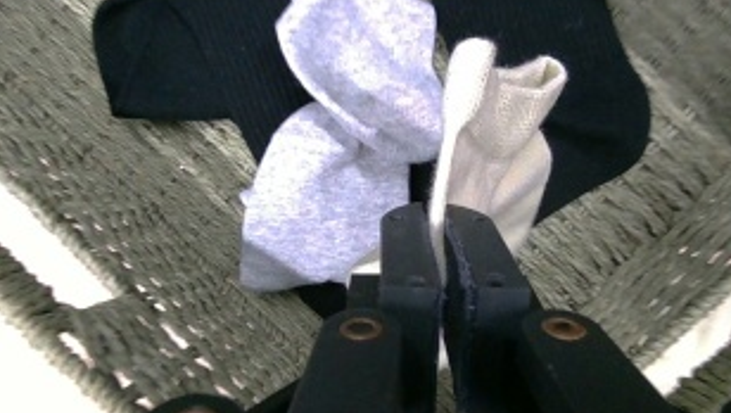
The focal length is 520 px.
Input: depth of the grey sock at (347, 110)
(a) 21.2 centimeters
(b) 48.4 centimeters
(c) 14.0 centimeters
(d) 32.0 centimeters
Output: a
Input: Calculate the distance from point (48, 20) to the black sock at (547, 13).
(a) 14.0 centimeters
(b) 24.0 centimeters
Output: b
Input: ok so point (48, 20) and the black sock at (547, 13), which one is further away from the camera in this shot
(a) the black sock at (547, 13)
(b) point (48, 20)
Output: b
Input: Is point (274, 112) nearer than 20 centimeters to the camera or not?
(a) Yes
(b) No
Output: b
